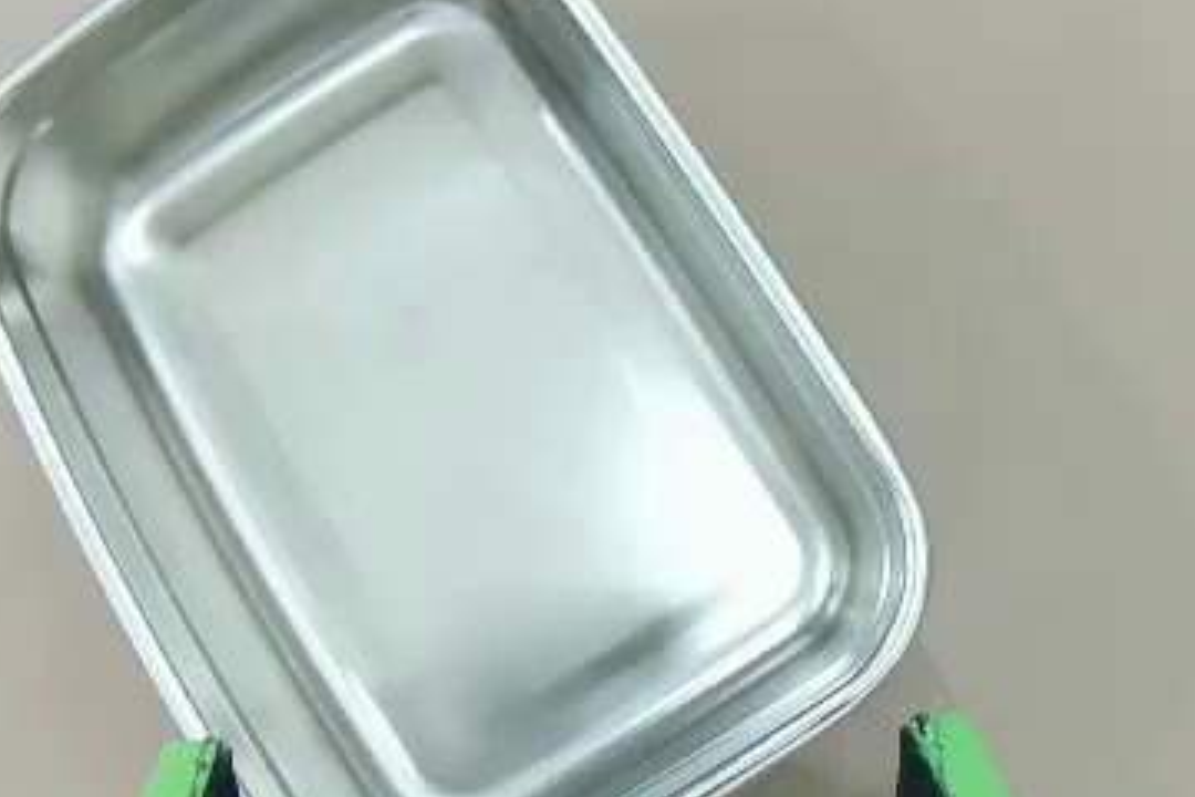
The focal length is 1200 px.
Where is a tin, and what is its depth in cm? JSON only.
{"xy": [433, 363], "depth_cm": 25.5}
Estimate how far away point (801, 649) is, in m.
0.241
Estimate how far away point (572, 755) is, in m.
0.245
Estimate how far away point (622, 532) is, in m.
0.248
